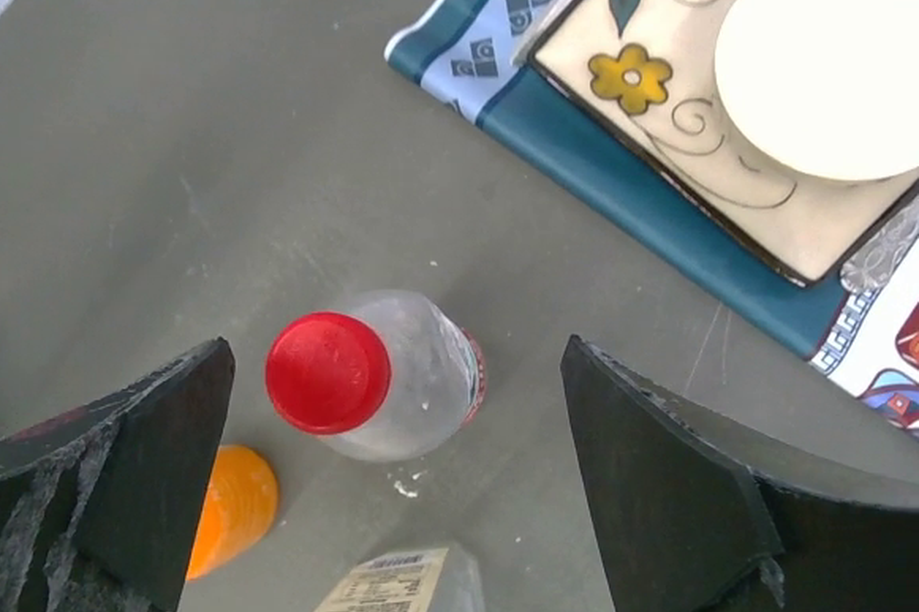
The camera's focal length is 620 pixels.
If the orange bottle at 242,494 were pushed to the right in the image, would it end up nearer the photo's centre?
=> yes
Which of the red cap at 326,366 or the orange bottle at 242,494 has the larger y coordinate if y increases upward in the image?
=> the red cap
Should the photographer's focus distance for the large bottle at 375,375 be set farther or nearer compared with that for the orange bottle at 242,494?
=> nearer
Which wording, farther from or closer to, turns 'the orange bottle at 242,494 is ___ the lens than the red cap at 326,366' into a correct statement?
=> farther from
